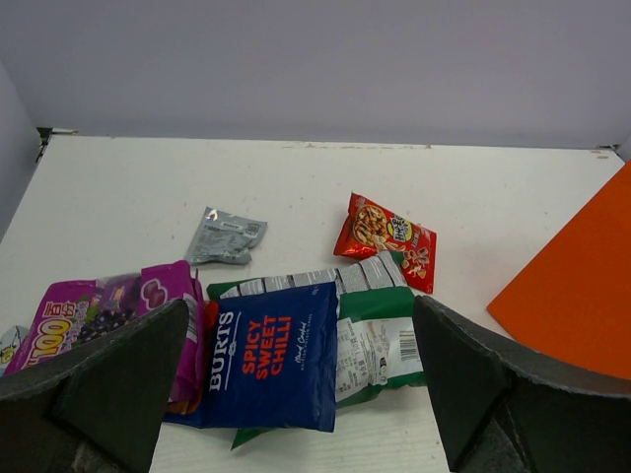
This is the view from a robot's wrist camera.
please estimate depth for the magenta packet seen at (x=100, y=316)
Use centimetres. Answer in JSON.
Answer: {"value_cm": 36.7}
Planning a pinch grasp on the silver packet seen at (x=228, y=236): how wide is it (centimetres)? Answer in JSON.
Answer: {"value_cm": 8.0}
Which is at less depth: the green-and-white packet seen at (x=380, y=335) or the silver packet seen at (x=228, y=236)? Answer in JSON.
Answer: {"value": "green-and-white packet"}
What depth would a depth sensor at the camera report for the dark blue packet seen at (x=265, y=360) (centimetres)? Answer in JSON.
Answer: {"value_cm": 35.2}
